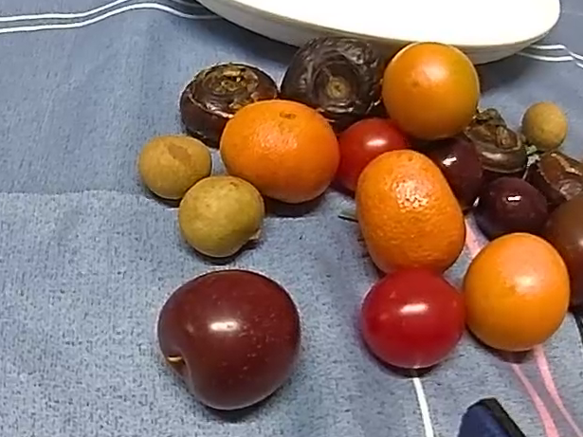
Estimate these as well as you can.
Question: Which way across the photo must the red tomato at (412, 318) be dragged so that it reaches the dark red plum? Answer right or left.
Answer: Left

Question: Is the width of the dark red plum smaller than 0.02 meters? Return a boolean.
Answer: False

